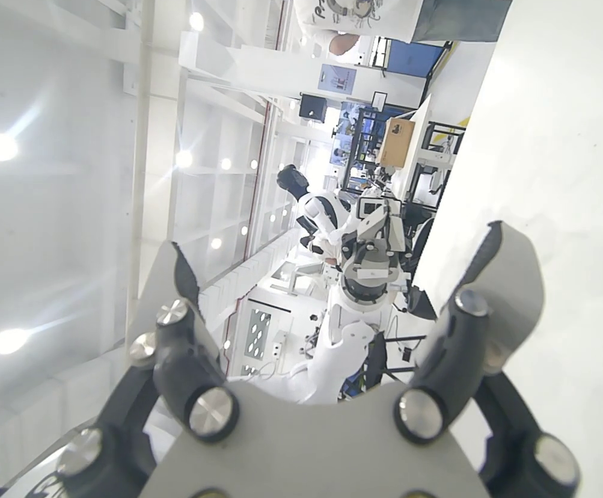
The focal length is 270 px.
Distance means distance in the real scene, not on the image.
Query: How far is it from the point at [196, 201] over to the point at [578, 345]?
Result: roughly 4717mm
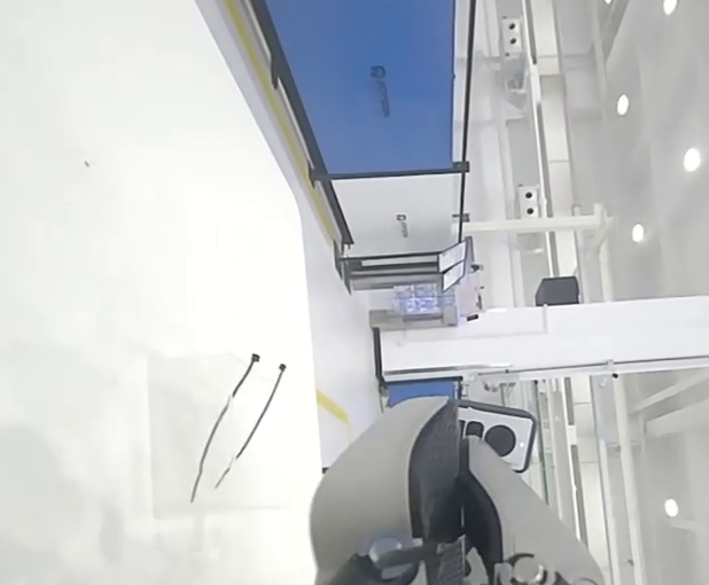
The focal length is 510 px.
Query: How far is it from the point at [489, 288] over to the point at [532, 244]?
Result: roughly 578mm
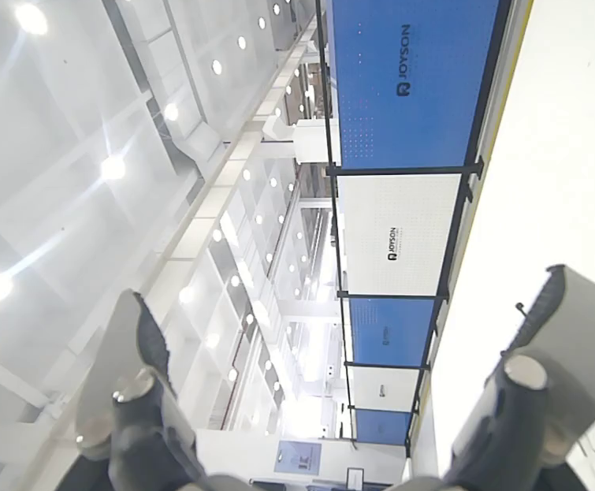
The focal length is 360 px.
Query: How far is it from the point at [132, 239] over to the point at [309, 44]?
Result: roughly 4091mm
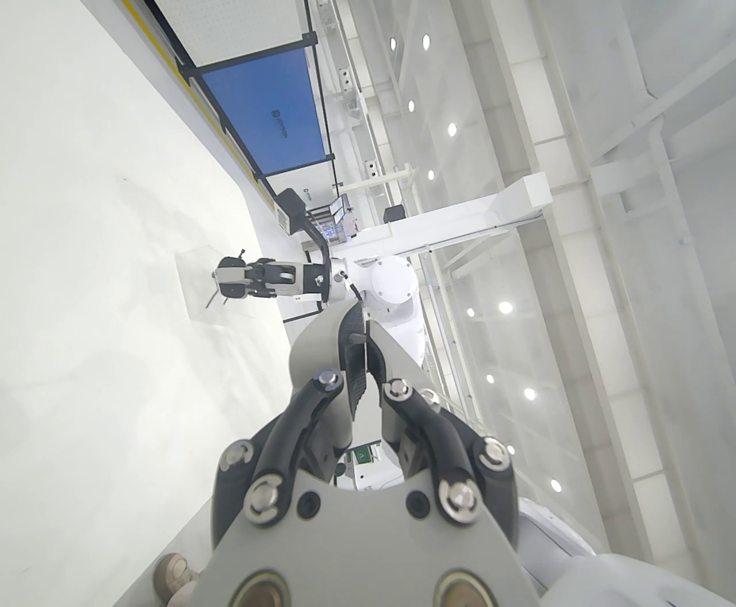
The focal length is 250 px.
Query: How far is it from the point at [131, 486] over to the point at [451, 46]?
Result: roughly 4944mm
